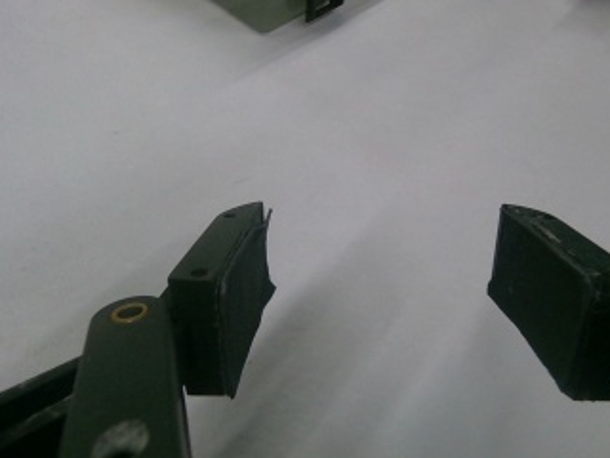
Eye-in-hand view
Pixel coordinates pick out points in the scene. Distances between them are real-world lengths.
Pixel (323, 281) and pixel (136, 52) are 14 centimeters apart.
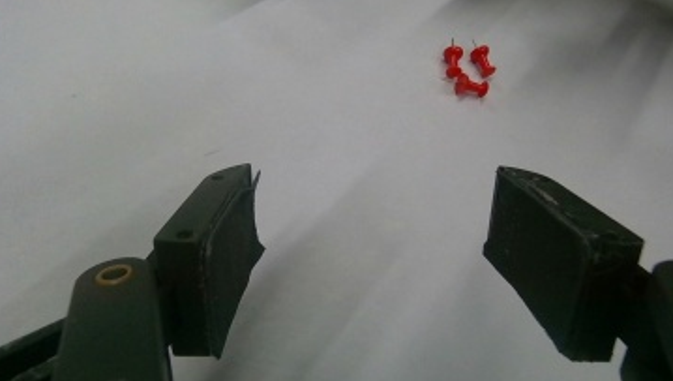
The pins at (482, 62) and pixel (38, 14) are 19 centimeters apart.
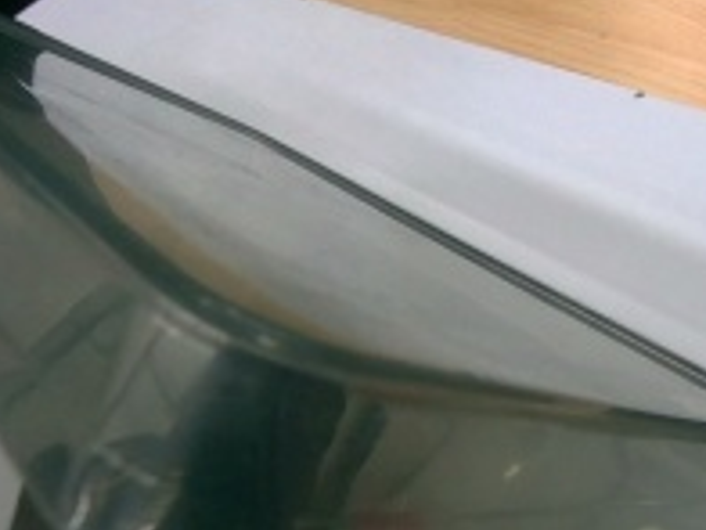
Pixel (660, 272) and pixel (686, 45) are 14 centimeters apart.
